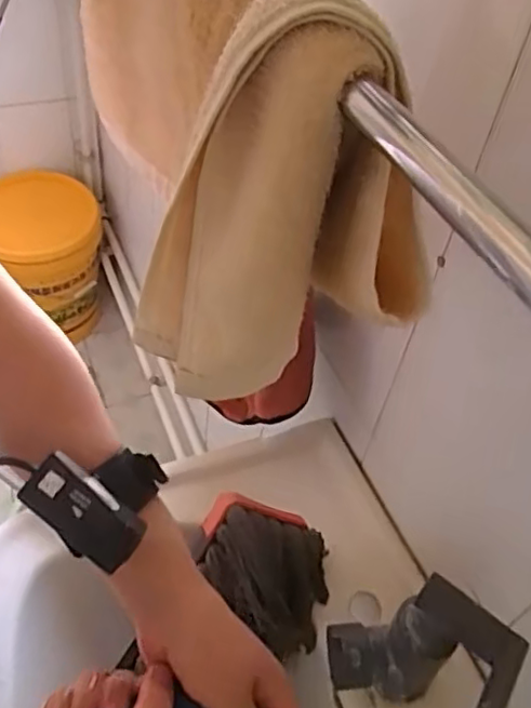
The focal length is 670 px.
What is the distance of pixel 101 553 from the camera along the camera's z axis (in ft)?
1.241

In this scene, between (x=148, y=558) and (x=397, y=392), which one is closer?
(x=148, y=558)

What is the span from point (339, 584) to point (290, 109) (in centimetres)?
49.9

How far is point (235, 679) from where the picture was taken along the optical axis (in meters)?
0.406

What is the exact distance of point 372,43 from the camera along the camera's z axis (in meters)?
0.235

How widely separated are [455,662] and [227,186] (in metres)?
0.501

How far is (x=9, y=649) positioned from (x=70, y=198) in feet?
3.988

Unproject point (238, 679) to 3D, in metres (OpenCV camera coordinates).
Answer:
(-0.016, 0.187, 0.406)

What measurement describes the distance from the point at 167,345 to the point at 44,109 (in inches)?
51.54

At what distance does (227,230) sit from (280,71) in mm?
71

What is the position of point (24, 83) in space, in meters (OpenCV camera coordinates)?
(-0.522, -0.587, 1.387)

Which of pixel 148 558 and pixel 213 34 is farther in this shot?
pixel 148 558

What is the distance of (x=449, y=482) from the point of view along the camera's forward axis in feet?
2.065

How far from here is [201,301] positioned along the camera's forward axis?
11.86 inches

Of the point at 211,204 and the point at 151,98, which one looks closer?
the point at 211,204

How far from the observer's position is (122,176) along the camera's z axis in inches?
62.29

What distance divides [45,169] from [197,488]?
114.1 cm

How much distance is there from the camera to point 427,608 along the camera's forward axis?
479mm

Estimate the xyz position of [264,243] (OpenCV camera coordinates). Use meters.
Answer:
(-0.001, -0.047, 0.278)

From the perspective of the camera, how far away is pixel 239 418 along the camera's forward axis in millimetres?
770

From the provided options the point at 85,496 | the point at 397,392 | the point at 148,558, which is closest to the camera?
the point at 85,496

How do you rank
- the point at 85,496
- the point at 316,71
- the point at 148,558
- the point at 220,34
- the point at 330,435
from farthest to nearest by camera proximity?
the point at 330,435 → the point at 148,558 → the point at 85,496 → the point at 220,34 → the point at 316,71

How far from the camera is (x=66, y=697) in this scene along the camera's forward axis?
411 millimetres
